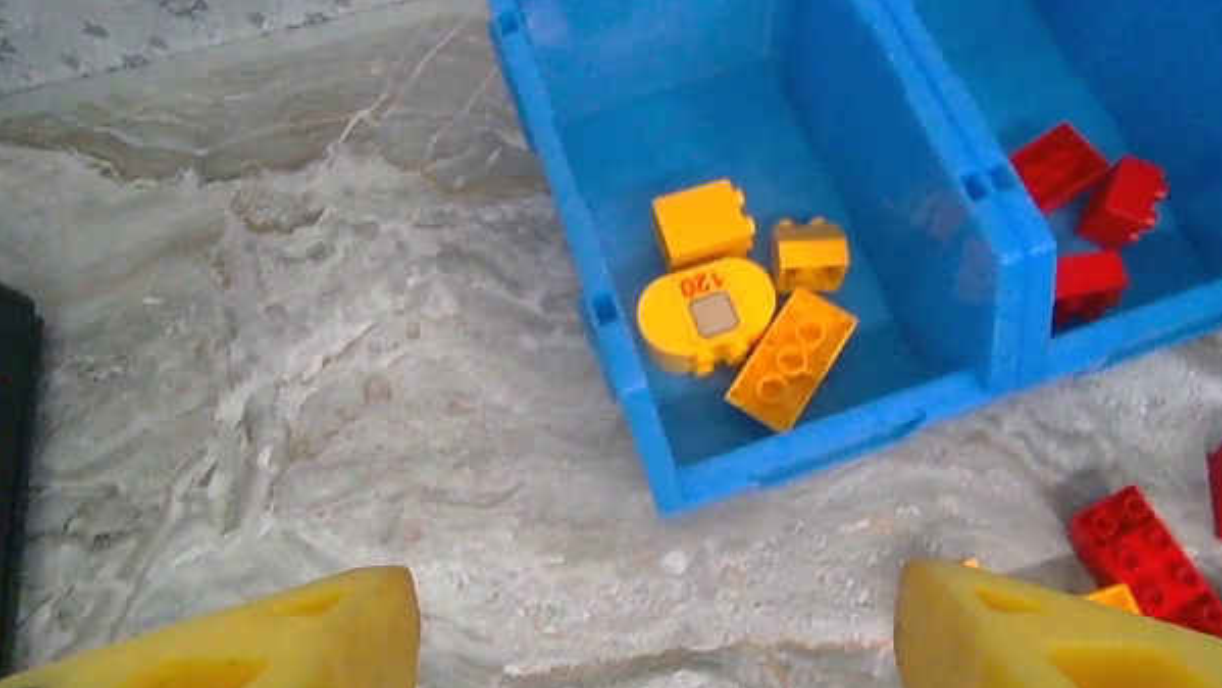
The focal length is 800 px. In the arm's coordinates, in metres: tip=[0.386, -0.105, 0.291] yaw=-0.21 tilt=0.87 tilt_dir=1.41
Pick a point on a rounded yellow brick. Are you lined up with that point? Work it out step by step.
Rounded yellow brick: at (702, 315)
Going straight down, the gripper lands at: (689, 648)
Gap right in the image ≈ 0.008 m
Gap up in the image ≈ 0.138 m
Image right, in the arm's axes = (cos(yaw), sin(yaw)) = (cos(-0.21), sin(-0.21)) = (0.978, -0.208)
Image up, in the arm's axes = (-sin(yaw), cos(yaw)) = (0.208, 0.978)
Move = gap right * image right + gap up * image up = 0.008 * (0.978, -0.208) + 0.138 * (0.208, 0.978) = (0.037, 0.133) m
Target = tip + move = (0.386, -0.105) + (0.037, 0.133) = (0.423, 0.028) m
Length of the move = sqrt(0.037^2 + 0.133^2) = 0.138 m
Lined up (within 0.02 m)? 0.138 >= 0.02, so no
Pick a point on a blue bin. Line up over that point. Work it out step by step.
Blue bin: at (839, 35)
Going straight down, the gripper lands at: (689, 648)
Gap right in the image ≈ 0.072 m
Gap up in the image ≈ 0.244 m
Image right, in the arm's axes = (cos(yaw), sin(yaw)) = (cos(-0.21), sin(-0.21)) = (0.978, -0.208)
Image up, in the arm's axes = (-sin(yaw), cos(yaw)) = (0.208, 0.978)
Move = gap right * image right + gap up * image up = 0.072 * (0.978, -0.208) + 0.244 * (0.208, 0.978) = (0.121, 0.224) m
Target = tip + move = (0.386, -0.105) + (0.121, 0.224) = (0.507, 0.119) m
Length of the move = sqrt(0.121^2 + 0.224^2) = 0.255 m
Lined up to begin with (within 0.02 m)? 0.255 >= 0.02, so no
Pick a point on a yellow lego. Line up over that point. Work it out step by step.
Yellow lego: at (788, 366)
Going straight down, the gripper lands at: (689, 648)
Gap right in the image ≈ 0.047 m
Gap up in the image ≈ 0.118 m
Image right, in the arm's axes = (cos(yaw), sin(yaw)) = (cos(-0.21), sin(-0.21)) = (0.978, -0.208)
Image up, in the arm's axes = (-sin(yaw), cos(yaw)) = (0.208, 0.978)
Move = gap right * image right + gap up * image up = 0.047 * (0.978, -0.208) + 0.118 * (0.208, 0.978) = (0.071, 0.106) m
Target = tip + move = (0.386, -0.105) + (0.071, 0.106) = (0.457, 0.001) m
Length of the move = sqrt(0.071^2 + 0.106^2) = 0.128 m
Lined up to begin with (within 0.02 m)? 0.128 >= 0.02, so no
